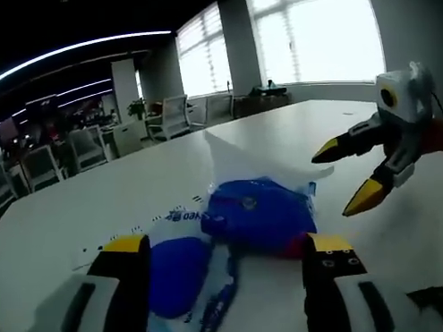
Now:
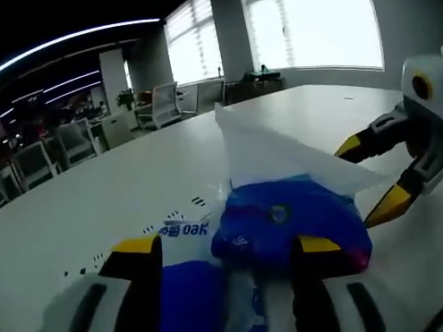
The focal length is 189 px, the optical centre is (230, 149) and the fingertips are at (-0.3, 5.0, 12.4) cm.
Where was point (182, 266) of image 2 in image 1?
[178, 241]
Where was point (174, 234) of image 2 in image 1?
[176, 220]
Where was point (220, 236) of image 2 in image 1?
[206, 216]
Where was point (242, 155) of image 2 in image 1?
[225, 162]
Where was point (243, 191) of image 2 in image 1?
[225, 186]
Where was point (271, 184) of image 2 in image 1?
[244, 182]
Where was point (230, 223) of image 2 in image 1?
[215, 208]
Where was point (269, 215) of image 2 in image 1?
[241, 203]
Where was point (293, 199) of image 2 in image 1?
[259, 192]
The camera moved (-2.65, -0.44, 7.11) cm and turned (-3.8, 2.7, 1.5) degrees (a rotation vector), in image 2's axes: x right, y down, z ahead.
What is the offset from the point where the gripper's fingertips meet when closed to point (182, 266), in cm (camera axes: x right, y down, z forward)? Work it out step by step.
Same point in image 1: (178, 241)
Lens distortion: too large to triangulate
Depth by eye ≈ 14.2 cm
Right of the camera ≈ -4.3 cm
Down from the camera ≈ 10.5 cm
Offset = (right, down, depth) - fingertips = (-4.3, 10.5, 14.2) - (-0.3, 5.0, 12.4) = (-4.0, 5.5, 1.8) cm
If I closed now, would that point be between the fingertips? no
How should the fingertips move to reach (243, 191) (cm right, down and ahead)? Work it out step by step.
Same point in image 1: (225, 186)
Lens distortion: small
Corrected for the turn = (225, 186) rotated by (3.8, -2.7, -1.5) degrees = (217, 173)
Disparity in x = 217 - 243 = -26 px
Pixels from centre = 217 - 230 = -13 px
Depth = (focal length · move right - pixels from centre · move ahead) / disparity = (189 · (-2.65) - (-13) · 7.11) / (-26) = (-500.85 - (-92.43)) / (-26) = -408.42 / (-26) = 15.7 cm
Right of the camera ≈ 1.2 cm
Down from the camera ≈ 3.6 cm
Offset = (right, down, depth) - fingertips = (1.2, 3.6, 15.7) - (-0.3, 5.0, 12.4) = (1.5, -1.4, 3.3) cm
If I closed now, would that point be between the fingertips? no
